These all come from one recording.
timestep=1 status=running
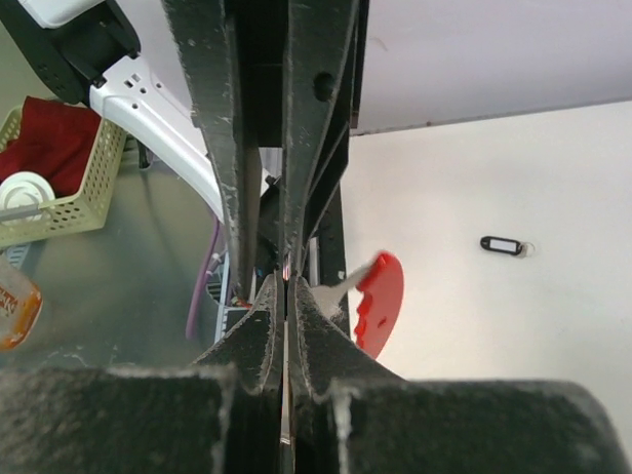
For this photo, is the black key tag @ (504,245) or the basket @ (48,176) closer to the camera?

the black key tag

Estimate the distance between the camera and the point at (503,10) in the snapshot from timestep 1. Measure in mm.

approx. 629 millimeters

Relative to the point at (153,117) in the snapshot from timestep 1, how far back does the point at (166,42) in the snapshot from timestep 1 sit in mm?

approx. 227 millimeters

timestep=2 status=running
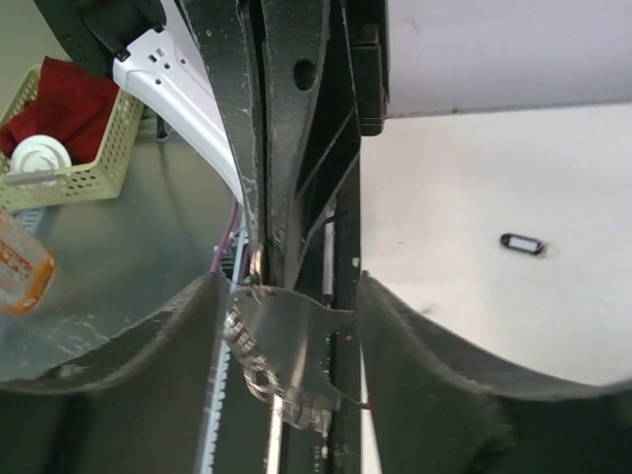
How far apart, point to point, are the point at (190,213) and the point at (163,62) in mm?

approx. 267 millimeters

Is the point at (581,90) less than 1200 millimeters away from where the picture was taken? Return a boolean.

true

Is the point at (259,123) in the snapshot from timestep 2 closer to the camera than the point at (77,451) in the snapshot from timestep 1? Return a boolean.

false

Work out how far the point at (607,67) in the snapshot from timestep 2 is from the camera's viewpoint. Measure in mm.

approx. 683 millimeters

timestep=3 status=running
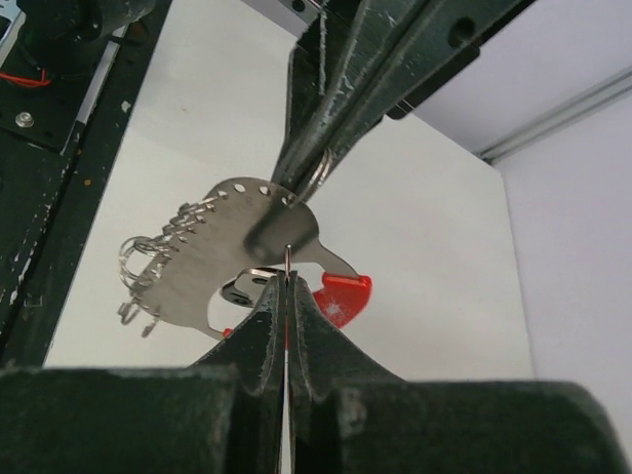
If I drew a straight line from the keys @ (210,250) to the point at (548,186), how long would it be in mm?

approx. 825 millimeters

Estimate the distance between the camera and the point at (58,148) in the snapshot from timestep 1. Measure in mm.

approx. 737 millimeters

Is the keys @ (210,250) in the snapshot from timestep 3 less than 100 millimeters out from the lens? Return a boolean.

false

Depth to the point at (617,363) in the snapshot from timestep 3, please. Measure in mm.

approx. 657 millimeters

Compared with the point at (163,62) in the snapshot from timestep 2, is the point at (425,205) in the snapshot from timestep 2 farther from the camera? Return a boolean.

true

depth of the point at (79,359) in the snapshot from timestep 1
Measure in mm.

approx. 548 millimeters

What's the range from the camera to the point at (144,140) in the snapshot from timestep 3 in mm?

approx. 446 millimeters

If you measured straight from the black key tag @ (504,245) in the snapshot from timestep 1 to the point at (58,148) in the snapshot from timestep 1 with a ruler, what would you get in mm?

approx. 720 millimeters

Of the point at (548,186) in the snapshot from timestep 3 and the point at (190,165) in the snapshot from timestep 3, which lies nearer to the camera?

the point at (190,165) in the snapshot from timestep 3

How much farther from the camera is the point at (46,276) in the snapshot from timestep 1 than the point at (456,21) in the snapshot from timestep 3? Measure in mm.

495 millimeters

